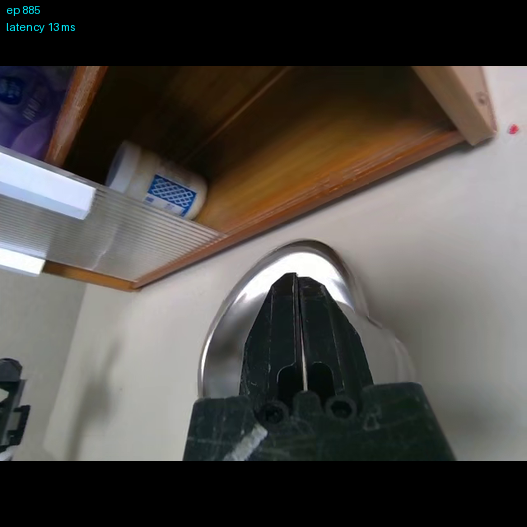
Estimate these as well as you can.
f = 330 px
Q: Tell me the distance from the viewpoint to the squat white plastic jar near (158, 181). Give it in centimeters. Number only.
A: 33.5
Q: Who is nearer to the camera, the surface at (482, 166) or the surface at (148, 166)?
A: surface at (482, 166)
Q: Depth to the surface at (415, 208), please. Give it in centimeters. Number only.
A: 19.7
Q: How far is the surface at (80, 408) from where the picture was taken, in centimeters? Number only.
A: 54.7
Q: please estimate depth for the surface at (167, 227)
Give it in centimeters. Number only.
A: 30.1
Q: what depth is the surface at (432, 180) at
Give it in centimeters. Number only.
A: 19.4
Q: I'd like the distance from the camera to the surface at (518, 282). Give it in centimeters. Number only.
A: 14.9
